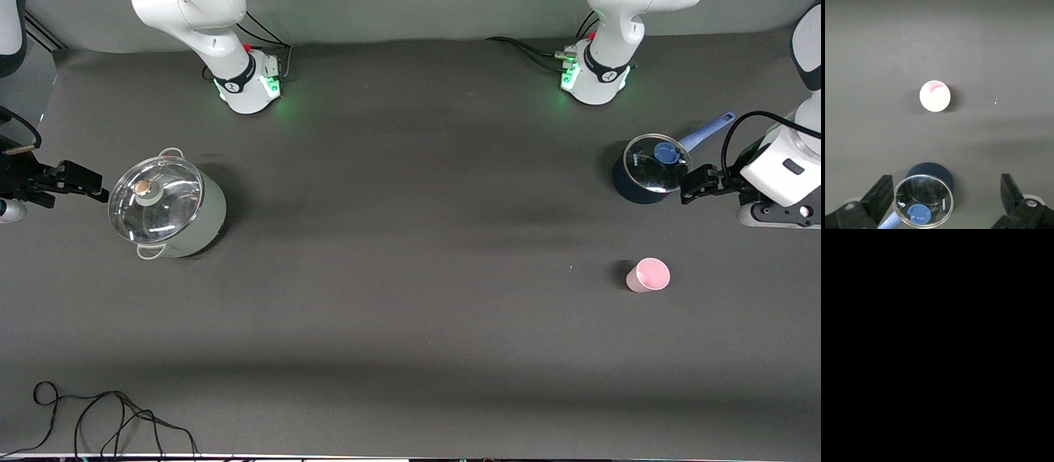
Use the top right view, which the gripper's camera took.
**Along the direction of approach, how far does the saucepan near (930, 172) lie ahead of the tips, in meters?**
Looks like 0.347m.

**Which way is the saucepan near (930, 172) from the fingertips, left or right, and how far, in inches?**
It comes to 2.8in left.

